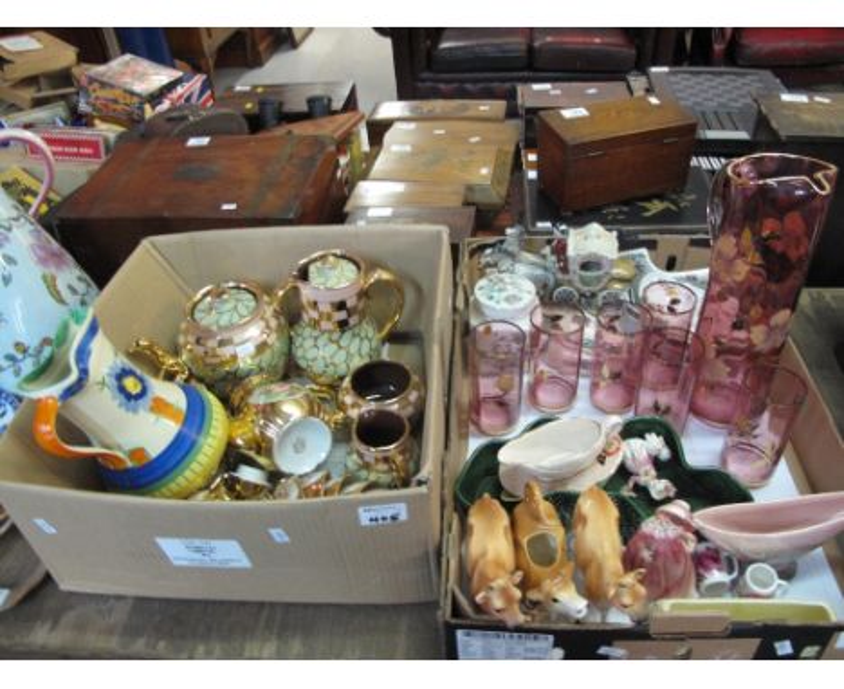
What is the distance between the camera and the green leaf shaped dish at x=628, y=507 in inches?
41.0
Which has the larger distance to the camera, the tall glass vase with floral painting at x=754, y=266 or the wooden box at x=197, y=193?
wooden box
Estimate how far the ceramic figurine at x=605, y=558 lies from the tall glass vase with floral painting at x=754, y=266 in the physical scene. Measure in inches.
15.1
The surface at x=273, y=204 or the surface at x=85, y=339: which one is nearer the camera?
surface at x=85, y=339
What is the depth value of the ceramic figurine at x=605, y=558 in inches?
37.0
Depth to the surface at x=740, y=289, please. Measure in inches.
43.6
